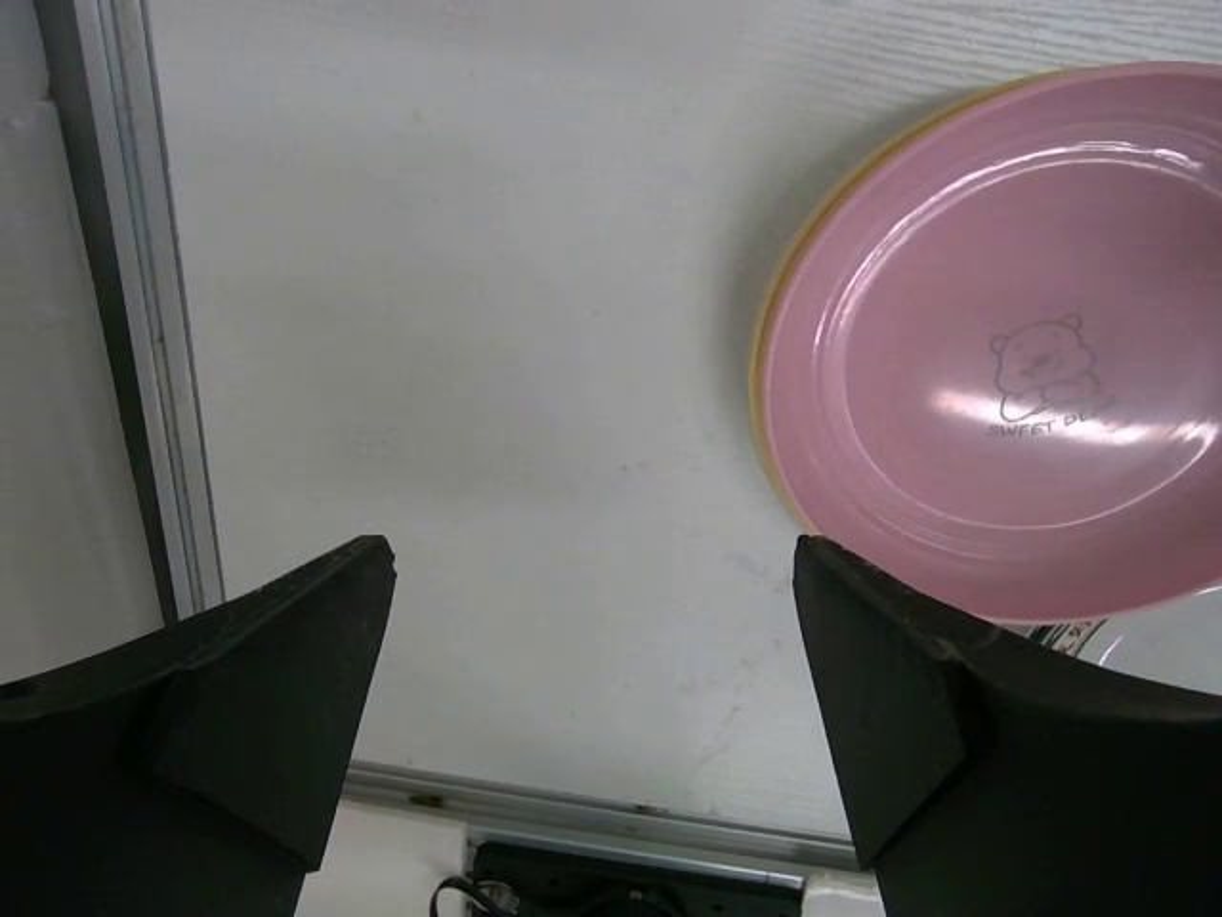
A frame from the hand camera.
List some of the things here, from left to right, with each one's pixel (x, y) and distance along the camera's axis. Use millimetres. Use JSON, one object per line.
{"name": "pink plate", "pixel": [991, 375], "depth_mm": 288}
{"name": "white patterned plate", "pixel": [1175, 642], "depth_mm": 337}

